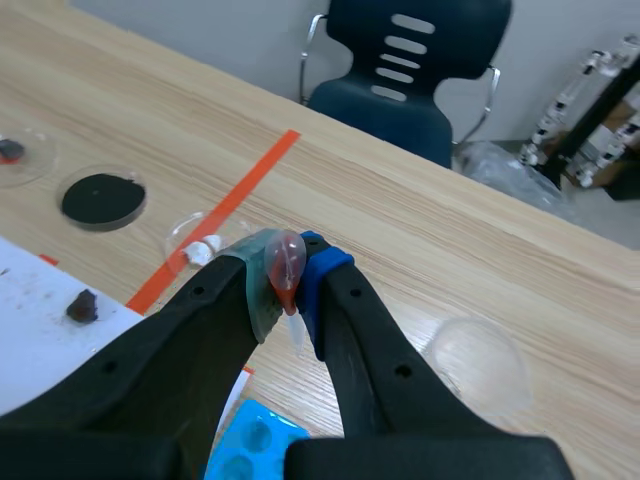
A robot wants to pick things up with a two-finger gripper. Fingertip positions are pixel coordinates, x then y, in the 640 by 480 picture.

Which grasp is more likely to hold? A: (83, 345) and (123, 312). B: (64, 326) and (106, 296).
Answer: B

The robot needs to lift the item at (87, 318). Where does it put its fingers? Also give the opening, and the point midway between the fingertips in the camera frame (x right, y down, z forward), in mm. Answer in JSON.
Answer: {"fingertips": [[58, 326], [110, 296]], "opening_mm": 46, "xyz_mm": [-216, 65, 347]}

